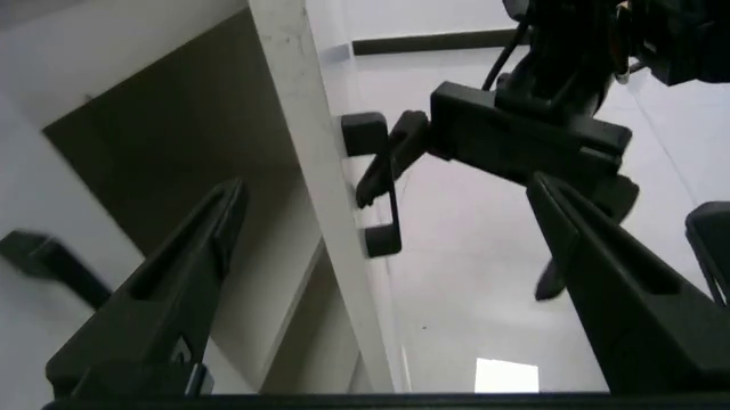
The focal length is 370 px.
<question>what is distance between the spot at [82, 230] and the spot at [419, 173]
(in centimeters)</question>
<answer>Roughly 96.7 centimetres.</answer>
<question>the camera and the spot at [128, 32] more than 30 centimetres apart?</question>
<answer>no</answer>
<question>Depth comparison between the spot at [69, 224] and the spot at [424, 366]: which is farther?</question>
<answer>It would be the spot at [424, 366].</answer>
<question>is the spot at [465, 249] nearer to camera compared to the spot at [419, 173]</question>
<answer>yes</answer>
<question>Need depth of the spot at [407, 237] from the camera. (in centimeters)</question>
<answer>Close to 95.0 centimetres.</answer>
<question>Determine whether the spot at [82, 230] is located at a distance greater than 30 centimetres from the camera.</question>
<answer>no</answer>
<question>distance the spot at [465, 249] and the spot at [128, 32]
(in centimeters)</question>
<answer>About 81.8 centimetres.</answer>
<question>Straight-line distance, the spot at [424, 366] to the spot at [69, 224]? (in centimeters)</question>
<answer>Approximately 68.4 centimetres.</answer>
